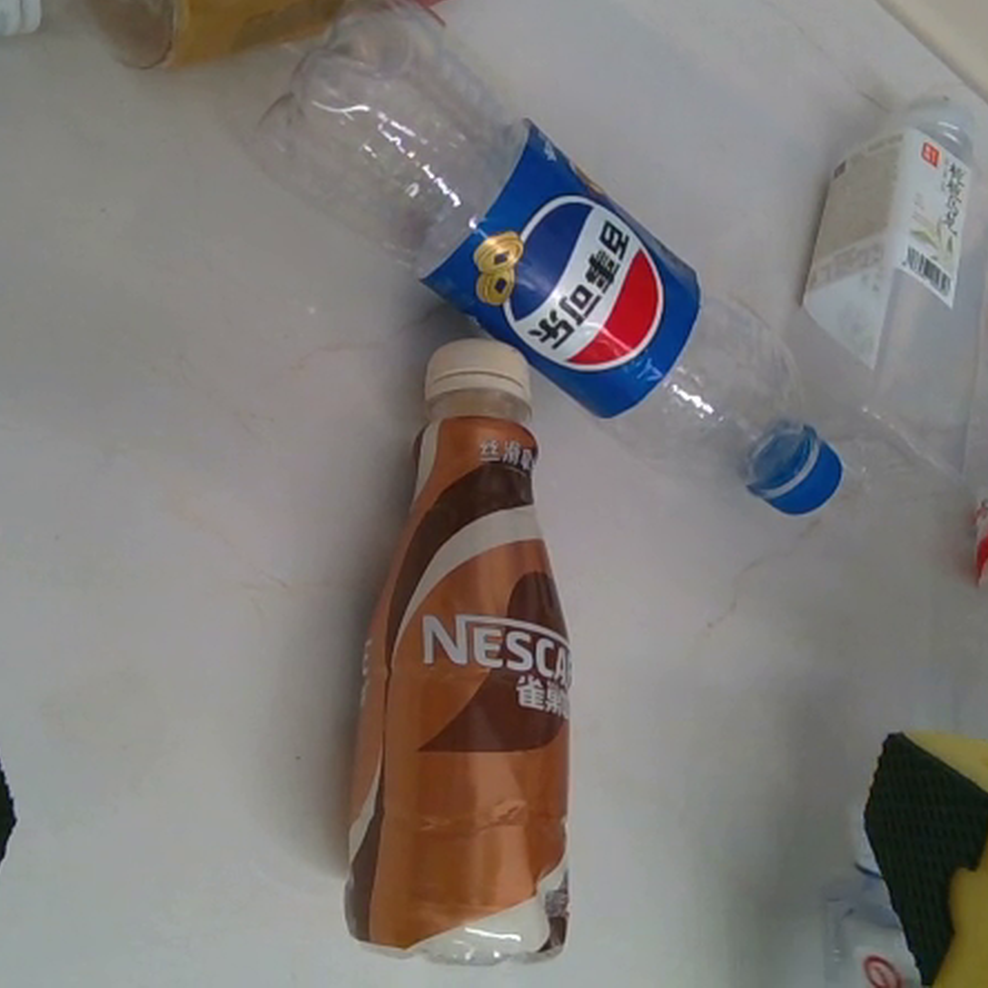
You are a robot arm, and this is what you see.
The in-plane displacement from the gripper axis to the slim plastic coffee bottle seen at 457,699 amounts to 0.7 cm to the right and 7.0 cm down.
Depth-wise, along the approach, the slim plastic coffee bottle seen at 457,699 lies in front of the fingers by 9.2 cm.
